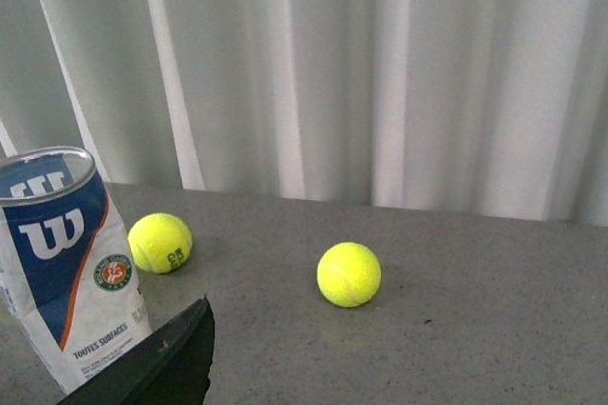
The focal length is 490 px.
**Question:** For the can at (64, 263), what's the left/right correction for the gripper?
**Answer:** 20.0 cm to the left

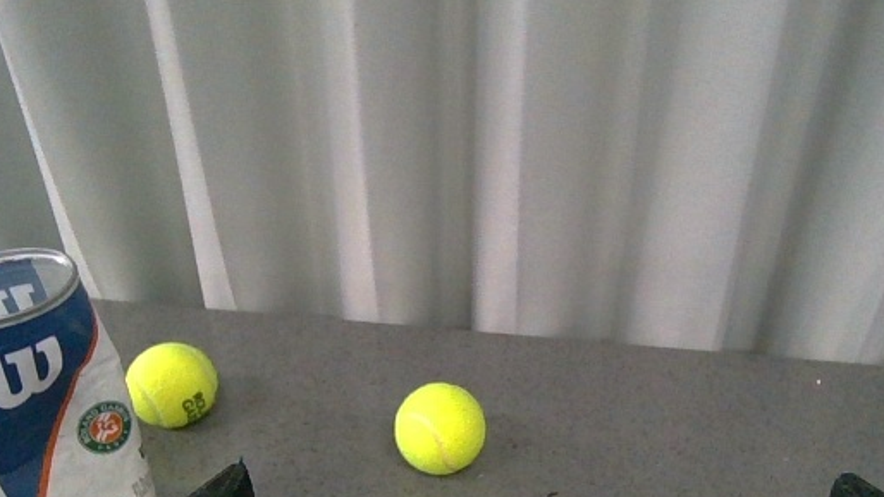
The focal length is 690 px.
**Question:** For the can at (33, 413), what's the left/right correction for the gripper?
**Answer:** 19.9 cm to the left

